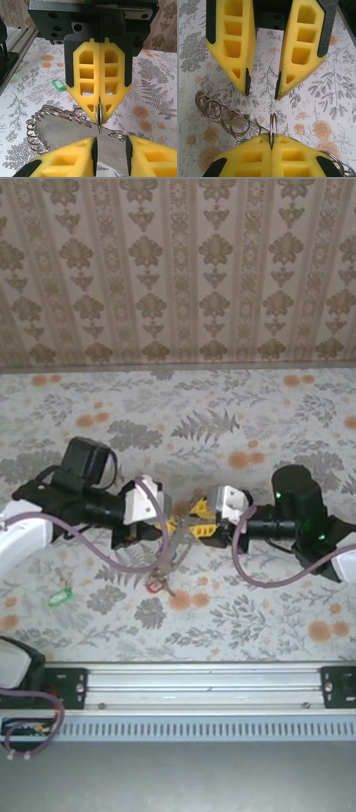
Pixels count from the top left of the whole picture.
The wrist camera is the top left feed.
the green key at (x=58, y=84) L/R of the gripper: Left.
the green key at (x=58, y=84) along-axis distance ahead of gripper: 28 cm.
